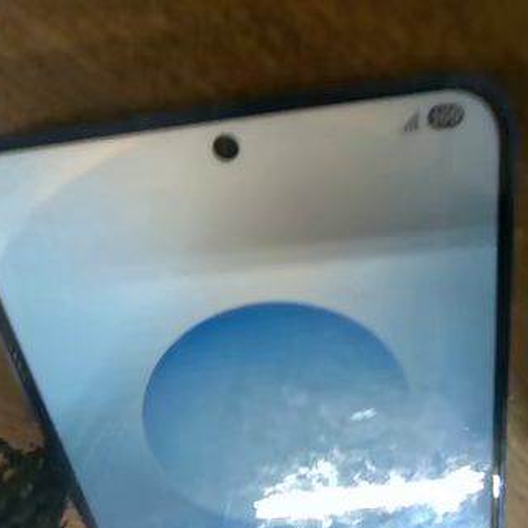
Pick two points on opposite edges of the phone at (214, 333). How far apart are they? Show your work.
Actual size ≈ 8.1 cm
Edges: (0, 333), (507, 333)
Size in pixels = 507 − 0 = 507 px
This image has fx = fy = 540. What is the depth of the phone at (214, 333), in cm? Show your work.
Depth = focal length × actual size ÷ size in pixels = 540 × 8.1 ÷ 507 = 8.6 cm
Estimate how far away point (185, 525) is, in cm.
10.0
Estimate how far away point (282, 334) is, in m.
0.084
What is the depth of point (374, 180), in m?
0.076
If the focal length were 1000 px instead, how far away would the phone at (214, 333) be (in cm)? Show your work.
Depth = focal length × actual size ÷ size in pixels = 1000 × 8.1 ÷ 507 = 16.0 cm
